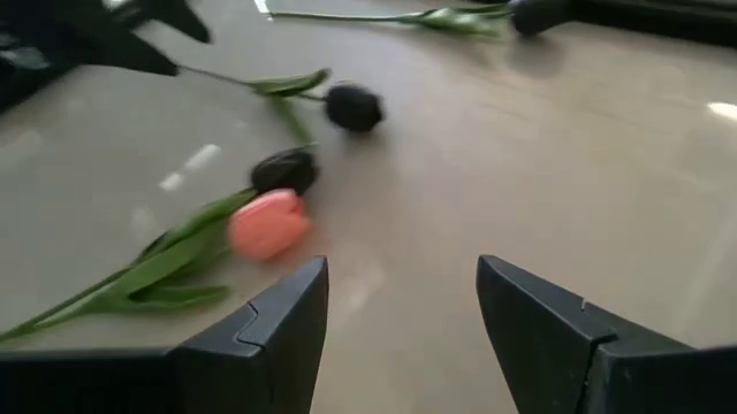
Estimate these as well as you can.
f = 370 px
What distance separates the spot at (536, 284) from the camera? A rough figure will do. 3in
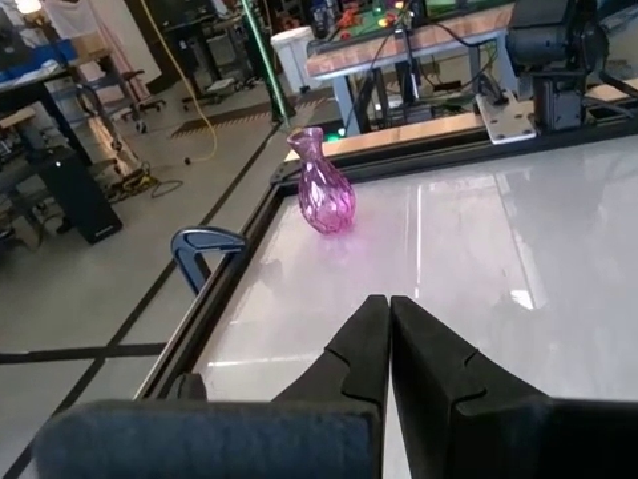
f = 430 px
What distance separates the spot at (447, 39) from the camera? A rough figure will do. 54in
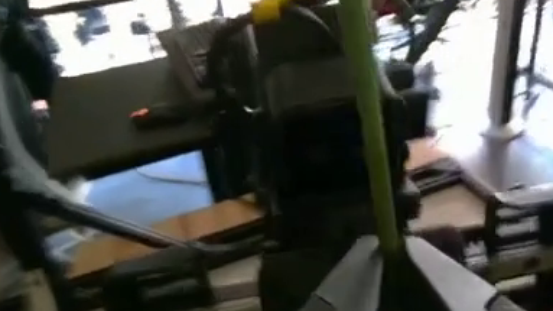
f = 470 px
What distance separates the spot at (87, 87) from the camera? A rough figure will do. 60in
